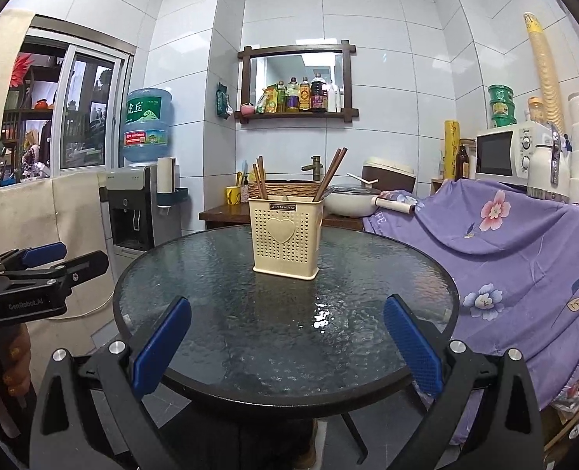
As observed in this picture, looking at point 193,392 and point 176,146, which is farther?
point 176,146

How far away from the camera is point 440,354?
0.065m

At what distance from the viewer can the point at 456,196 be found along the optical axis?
92.0 centimetres

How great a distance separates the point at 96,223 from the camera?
37.30 inches

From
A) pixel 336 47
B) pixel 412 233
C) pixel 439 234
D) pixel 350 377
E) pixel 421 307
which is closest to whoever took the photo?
pixel 350 377

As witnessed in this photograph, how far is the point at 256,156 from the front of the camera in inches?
58.50

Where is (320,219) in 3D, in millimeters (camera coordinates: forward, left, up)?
(467, -60, 31)

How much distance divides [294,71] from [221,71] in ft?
1.543

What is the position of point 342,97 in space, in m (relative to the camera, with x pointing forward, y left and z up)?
(1.262, -0.327, 0.840)

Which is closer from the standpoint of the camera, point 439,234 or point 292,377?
point 292,377

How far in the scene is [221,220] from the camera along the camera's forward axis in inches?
44.77

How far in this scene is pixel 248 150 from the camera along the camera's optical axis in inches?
58.51

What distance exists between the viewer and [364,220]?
1026mm

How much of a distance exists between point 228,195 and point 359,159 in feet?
2.717

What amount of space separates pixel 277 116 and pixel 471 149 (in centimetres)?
114.5

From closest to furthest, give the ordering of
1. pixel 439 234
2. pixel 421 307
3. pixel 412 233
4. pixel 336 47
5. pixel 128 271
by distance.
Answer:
pixel 421 307 < pixel 128 271 < pixel 439 234 < pixel 412 233 < pixel 336 47

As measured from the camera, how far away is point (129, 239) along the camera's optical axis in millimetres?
1062

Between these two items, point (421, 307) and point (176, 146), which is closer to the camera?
point (421, 307)

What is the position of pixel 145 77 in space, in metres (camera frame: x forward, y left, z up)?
(1.069, 0.922, 1.001)

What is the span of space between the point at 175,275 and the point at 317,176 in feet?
3.535

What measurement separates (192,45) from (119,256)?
4.168 ft

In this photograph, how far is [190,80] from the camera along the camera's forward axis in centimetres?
102.9

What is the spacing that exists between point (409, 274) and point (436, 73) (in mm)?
1481
